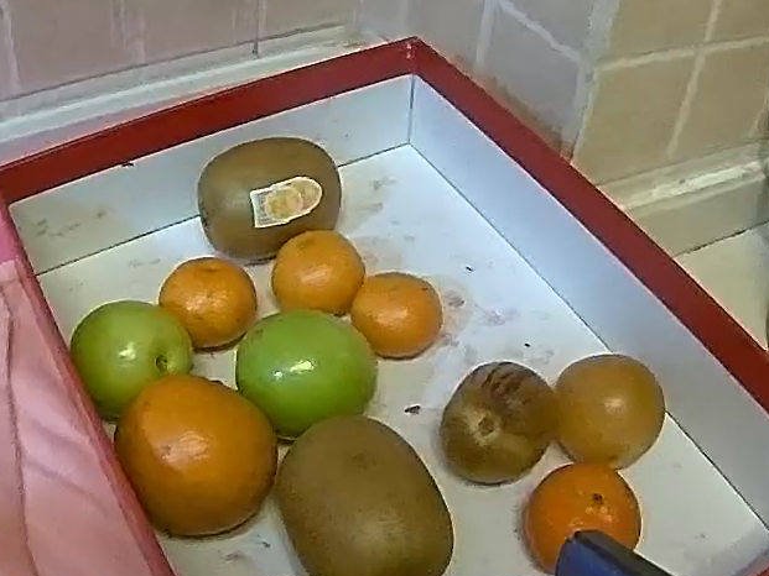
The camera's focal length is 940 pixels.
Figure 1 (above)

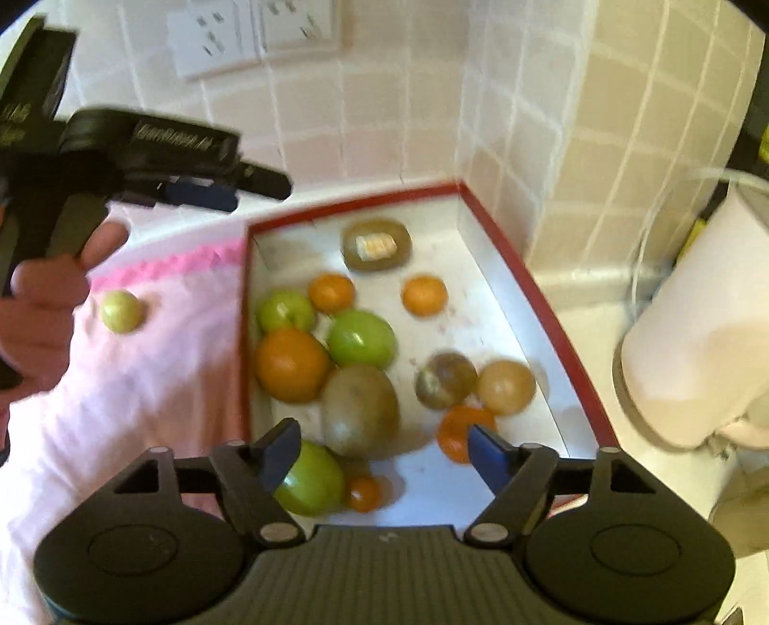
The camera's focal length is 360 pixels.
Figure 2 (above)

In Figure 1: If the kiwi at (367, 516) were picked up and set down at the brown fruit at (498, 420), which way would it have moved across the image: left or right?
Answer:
Right.
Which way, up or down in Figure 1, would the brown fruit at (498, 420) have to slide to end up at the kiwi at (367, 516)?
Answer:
Down.
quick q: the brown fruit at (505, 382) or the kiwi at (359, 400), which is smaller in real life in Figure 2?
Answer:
The brown fruit.
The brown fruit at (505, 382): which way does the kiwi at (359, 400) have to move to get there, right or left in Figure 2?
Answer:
Right.
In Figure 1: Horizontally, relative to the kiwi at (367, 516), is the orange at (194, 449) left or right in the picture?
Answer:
Left.
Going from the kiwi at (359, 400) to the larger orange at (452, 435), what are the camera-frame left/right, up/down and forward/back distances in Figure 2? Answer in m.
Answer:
0.062 metres right, 0.026 metres down, 0.008 metres forward.
